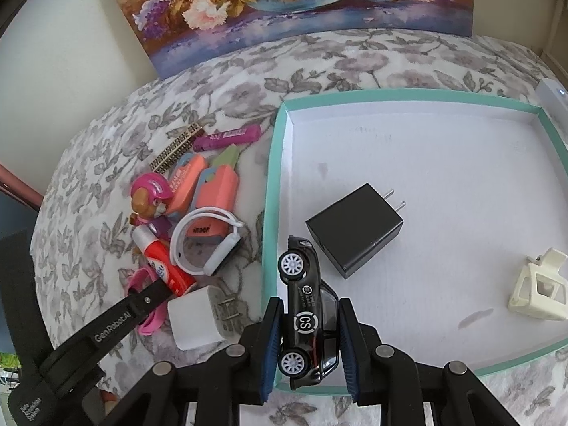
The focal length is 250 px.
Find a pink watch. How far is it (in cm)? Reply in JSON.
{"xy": [156, 318], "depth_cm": 18.4}
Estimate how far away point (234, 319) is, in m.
0.181
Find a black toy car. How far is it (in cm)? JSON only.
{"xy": [307, 357], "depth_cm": 9.6}
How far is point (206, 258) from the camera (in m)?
0.204
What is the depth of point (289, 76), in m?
0.261
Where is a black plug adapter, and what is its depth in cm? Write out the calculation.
Pixel: (356, 226)
Edge pixels: (323, 251), (387, 202)
Size in the image = sqrt((387 - 323)^2 + (251 - 202)^2) = 81 px
Physical size ≈ 5.3 cm
Depth = focal length * physical size / size in the image = 250 * 5.3 / 81 = 16.4 cm
